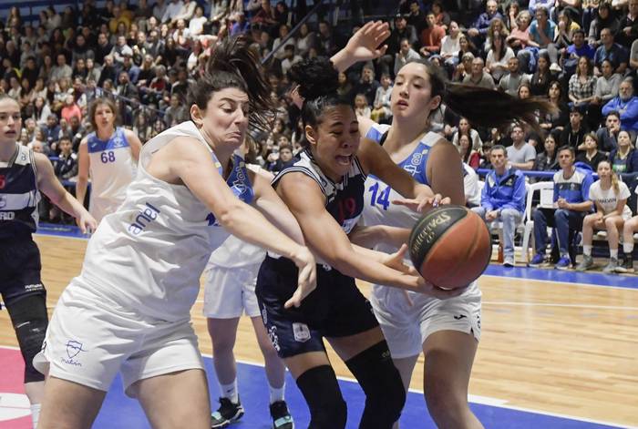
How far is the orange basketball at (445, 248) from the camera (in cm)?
290.4
